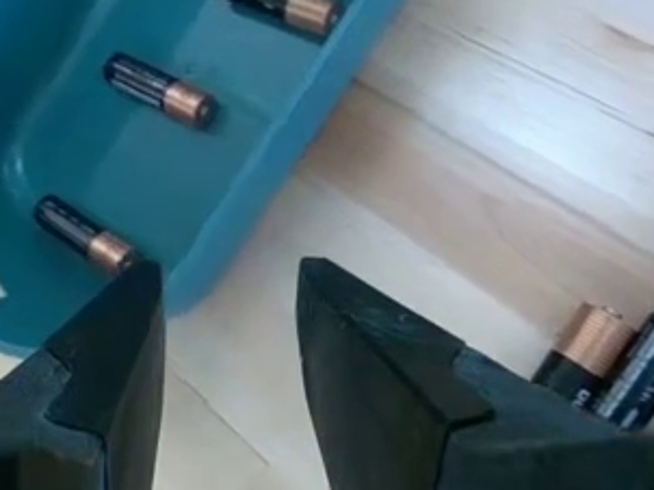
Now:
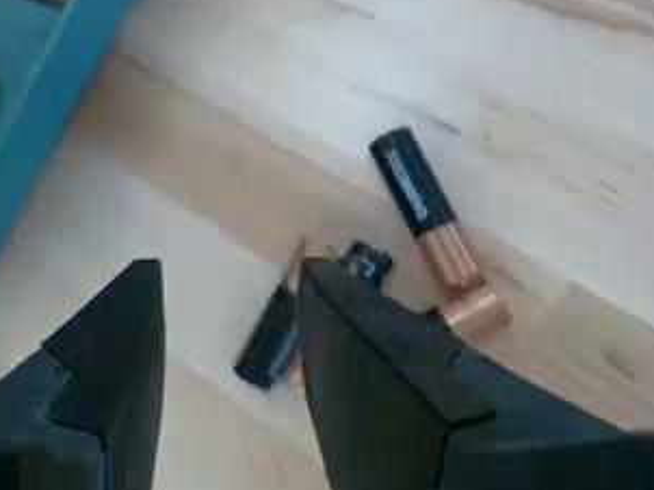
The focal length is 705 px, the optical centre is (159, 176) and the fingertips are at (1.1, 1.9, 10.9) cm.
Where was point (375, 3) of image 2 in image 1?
out of view
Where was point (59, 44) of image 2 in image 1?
[323, 68]
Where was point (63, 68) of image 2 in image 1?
[320, 94]
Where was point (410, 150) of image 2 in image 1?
out of view
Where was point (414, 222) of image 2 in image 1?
out of view
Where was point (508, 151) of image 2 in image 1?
out of view
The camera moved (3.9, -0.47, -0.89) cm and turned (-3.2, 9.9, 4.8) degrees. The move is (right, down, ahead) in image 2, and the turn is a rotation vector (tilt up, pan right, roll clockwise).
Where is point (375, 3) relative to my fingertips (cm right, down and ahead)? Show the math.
Same point in image 1: out of view, so can't triangulate
Depth by eye ≈ 22.9 cm
Right of the camera = (x - centre x) × depth / focal length = (375 - 159) × 22.9 / 705 = 7.0 cm
Down from the camera = (y - centre y) × depth / focal length = (3 - 176) × 22.9 / 705 = -5.6 cm
Offset = (right, down, depth) - fingertips = (7.0, -5.6, 22.9) - (1.1, 1.9, 10.9) = (5.9, -7.5, 12.0) cm
Between the fingers? no
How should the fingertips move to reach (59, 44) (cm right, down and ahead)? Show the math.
Same point in image 1: (323, 68)
Lens distortion: small
Without the rotation = (323, 68) rotated by (3.2, -9.9, -4.8) degrees = (188, 22)
Shift in x = 188 - 59 = 129 px
Pixels from centre = 188 - 159 = 29 px
Depth = (focal length × move right - pixels from centre × move ahead) / shift = (705 × 3.9 - 29 × (-0.89)) / 129 = (2749.5 - (-25.81)) / 129 = 2775.31 / 129 = 21.5 cm
Right of the camera = (x - centre x) × depth / focal length = (59 - 159) × 21.5 / 705 = -3.0 cm
Down from the camera = (y - centre y) × depth / focal length = (44 - 176) × 21.5 / 705 = -4.0 cm
Offset = (right, down, depth) - fingertips = (-3.0, -4.0, 21.5) - (1.1, 1.9, 10.9) = (-4.1, -5.9, 10.6) cm
Between the fingers? no
